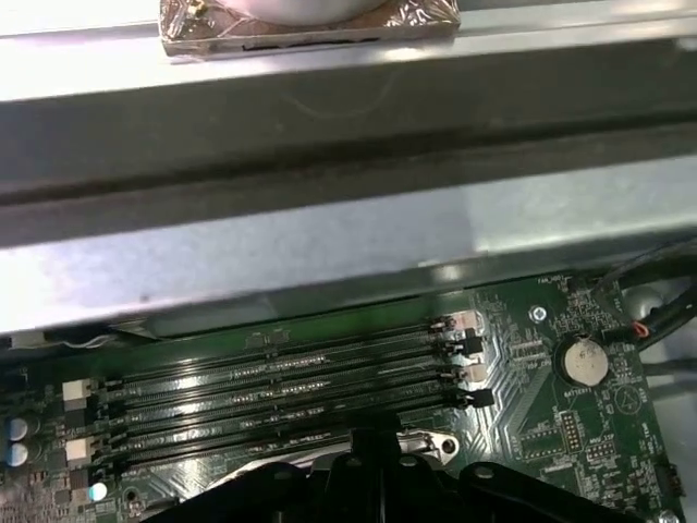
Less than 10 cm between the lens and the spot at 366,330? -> No.
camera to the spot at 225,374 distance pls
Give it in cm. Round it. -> 18
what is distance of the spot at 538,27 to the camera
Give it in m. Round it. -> 0.25
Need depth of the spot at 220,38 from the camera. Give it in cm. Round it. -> 22
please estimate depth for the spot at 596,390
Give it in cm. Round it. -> 19
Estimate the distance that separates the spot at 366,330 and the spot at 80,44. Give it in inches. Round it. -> 8
